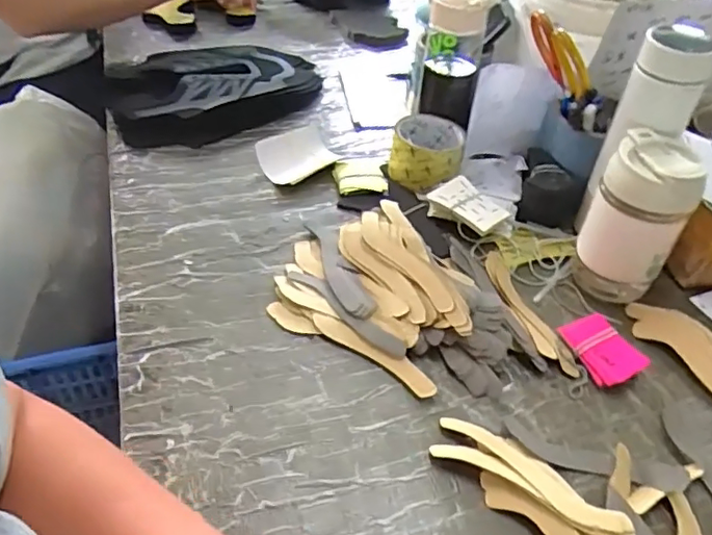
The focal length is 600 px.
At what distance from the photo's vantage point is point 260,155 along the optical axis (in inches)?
30.42

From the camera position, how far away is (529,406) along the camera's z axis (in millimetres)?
517

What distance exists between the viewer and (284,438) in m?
0.481

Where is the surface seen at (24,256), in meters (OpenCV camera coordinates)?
(-0.462, -0.015, 0.827)

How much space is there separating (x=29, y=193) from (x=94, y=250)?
128 mm

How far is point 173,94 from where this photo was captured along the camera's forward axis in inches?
32.17

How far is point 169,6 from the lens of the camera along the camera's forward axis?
1.089m

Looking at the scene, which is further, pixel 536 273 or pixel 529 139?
pixel 529 139

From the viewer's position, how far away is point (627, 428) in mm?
505

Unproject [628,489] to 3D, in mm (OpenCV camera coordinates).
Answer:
(207, 169, 460)

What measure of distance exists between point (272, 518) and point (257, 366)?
13.9 centimetres

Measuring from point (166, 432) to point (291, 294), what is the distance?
0.584 ft

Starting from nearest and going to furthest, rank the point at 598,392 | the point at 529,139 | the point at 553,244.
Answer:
the point at 598,392, the point at 553,244, the point at 529,139

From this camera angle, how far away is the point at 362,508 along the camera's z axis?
443 millimetres

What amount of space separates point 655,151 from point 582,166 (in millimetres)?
131

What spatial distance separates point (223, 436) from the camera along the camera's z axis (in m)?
0.477

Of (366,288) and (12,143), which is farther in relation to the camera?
(12,143)

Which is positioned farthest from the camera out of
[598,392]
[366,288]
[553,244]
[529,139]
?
[529,139]

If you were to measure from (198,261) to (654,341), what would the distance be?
46.0 cm

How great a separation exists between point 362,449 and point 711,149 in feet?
1.573

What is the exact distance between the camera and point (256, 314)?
0.578 meters

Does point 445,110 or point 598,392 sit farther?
point 445,110

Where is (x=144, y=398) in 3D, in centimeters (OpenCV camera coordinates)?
(-17.7, 10.9, 50.1)
